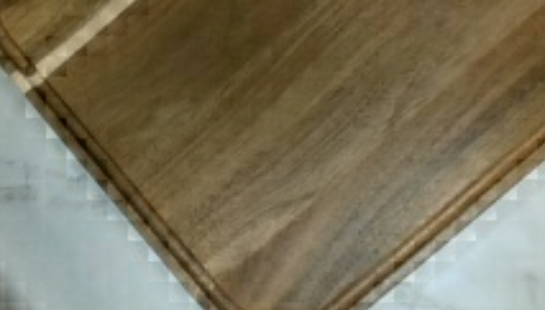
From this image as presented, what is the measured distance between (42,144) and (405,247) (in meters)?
0.224

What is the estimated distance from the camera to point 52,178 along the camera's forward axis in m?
0.476

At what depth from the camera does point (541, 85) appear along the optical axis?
43.8 cm

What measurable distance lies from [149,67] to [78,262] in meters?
0.123

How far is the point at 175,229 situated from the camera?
45.2cm

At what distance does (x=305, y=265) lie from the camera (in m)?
0.444

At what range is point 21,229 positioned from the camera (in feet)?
1.563

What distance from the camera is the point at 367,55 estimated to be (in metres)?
0.448

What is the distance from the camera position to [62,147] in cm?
47.6

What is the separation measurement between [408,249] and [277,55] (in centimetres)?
13.2

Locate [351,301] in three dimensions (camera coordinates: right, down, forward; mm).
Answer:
(44, 81, 441)

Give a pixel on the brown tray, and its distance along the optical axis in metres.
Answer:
[359,88], 0.447 metres

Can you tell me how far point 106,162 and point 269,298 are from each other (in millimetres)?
123

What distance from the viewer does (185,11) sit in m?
0.459

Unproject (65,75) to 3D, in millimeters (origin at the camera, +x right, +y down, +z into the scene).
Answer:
(-122, -47, 465)
